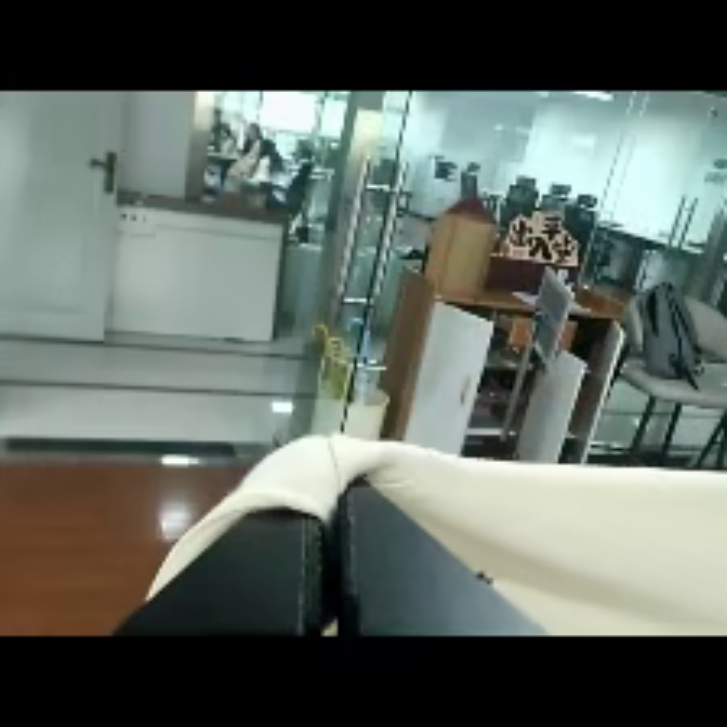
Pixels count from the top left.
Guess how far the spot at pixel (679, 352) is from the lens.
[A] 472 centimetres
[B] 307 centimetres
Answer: B
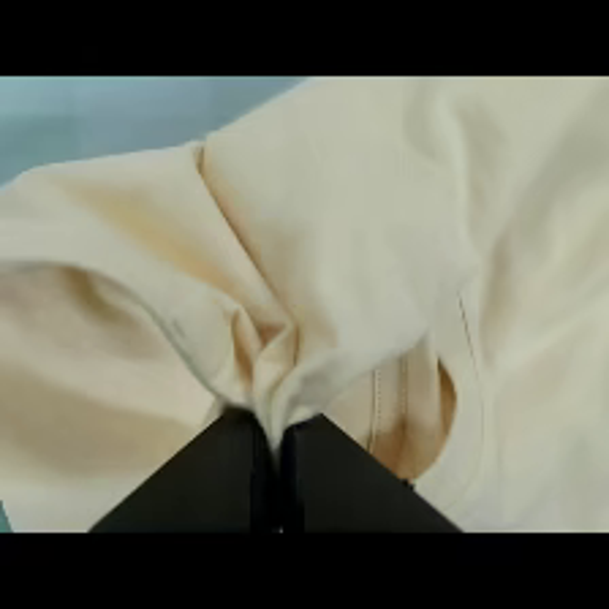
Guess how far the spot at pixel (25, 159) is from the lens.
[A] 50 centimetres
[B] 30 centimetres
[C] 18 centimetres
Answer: C
